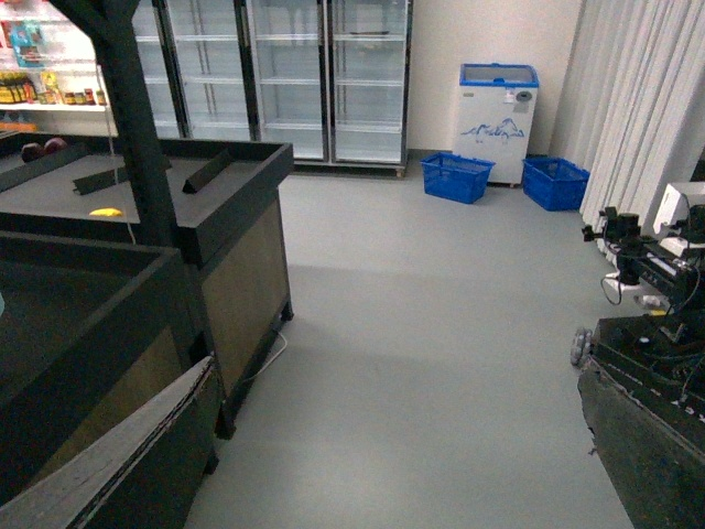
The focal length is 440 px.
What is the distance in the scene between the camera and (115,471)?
6.5 centimetres

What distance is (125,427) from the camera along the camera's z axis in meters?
0.076

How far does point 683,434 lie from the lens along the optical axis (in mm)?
73

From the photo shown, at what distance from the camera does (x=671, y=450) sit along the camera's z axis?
0.075 meters

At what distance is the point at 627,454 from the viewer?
0.276ft

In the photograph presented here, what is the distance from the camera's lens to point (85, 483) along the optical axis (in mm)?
63

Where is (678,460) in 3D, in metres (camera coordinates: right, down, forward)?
(0.055, 0.032, 0.074)

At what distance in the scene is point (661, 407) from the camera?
7.9 centimetres

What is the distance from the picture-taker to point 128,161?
2.664 ft

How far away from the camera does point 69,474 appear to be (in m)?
0.065
